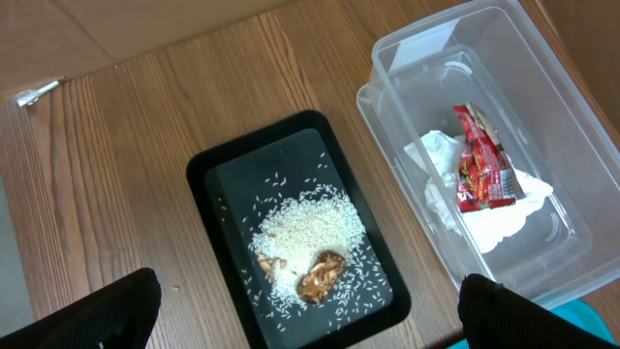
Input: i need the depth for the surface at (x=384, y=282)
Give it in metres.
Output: ~0.392 metres
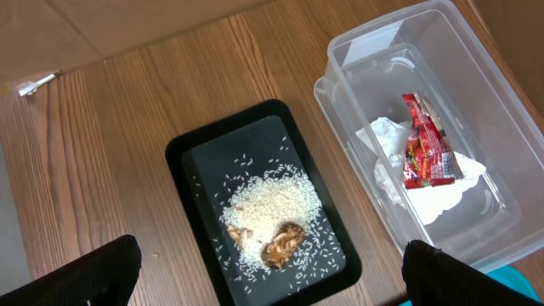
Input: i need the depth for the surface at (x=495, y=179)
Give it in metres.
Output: ~0.411 metres
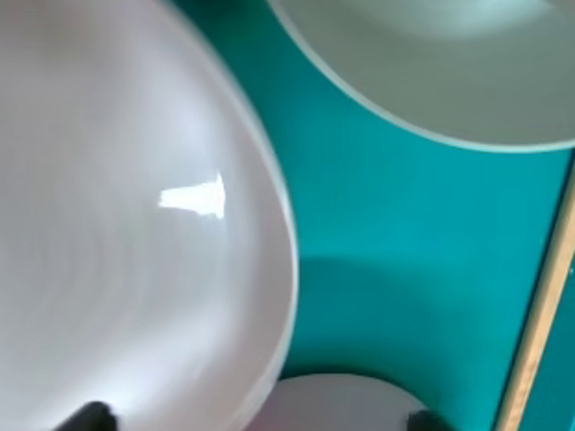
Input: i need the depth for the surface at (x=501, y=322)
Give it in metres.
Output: ~0.206 metres
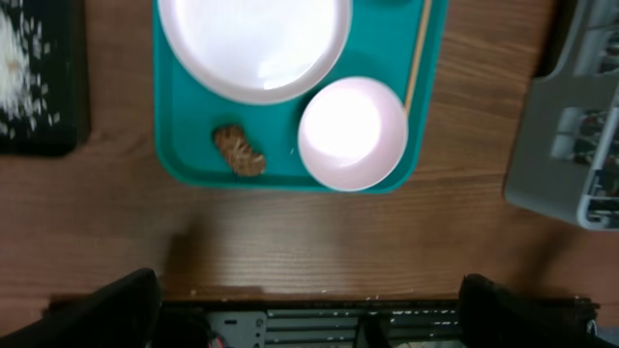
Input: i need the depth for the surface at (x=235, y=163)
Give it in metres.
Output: ~0.339 metres
